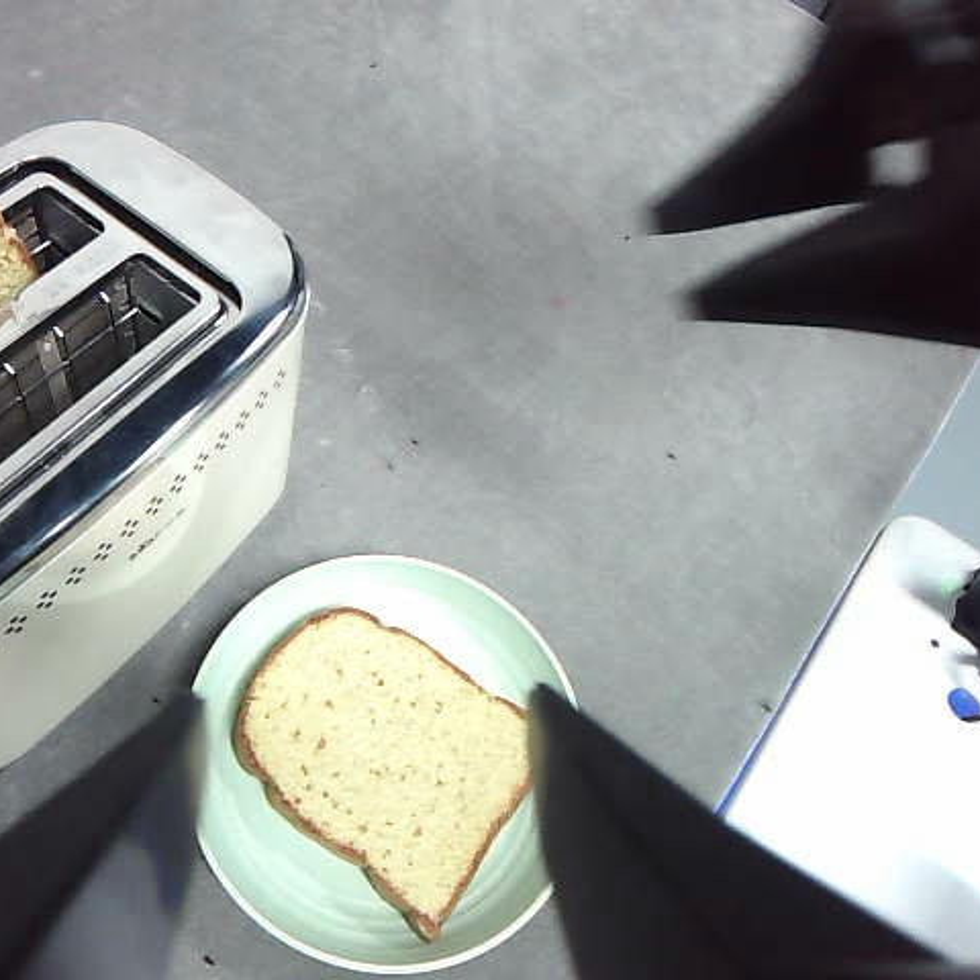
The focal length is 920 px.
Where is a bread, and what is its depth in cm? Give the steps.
Position in the image: (378, 746)
Endpoints: (256, 676), (492, 837)
Size in pixels = √((492 - 256)² + (837 - 676)²) = 286 px
True size ≈ 13.4 cm
Distance = focal length × true size / size in pixels = 920 × 13.4 / 286 = 43.1 cm
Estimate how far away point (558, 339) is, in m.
0.636
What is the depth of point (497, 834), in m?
0.431
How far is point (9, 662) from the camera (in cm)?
35.2
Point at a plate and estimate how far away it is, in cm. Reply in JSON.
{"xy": [297, 889], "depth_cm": 42.9}
